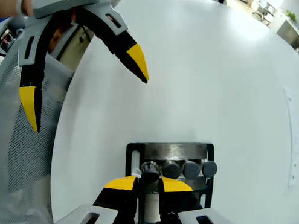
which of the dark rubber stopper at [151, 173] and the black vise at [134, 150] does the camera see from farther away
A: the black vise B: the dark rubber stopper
A
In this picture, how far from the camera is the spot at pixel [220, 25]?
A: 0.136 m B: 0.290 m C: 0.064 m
B
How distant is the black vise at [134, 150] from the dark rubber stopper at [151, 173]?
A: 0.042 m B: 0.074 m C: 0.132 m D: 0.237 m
B
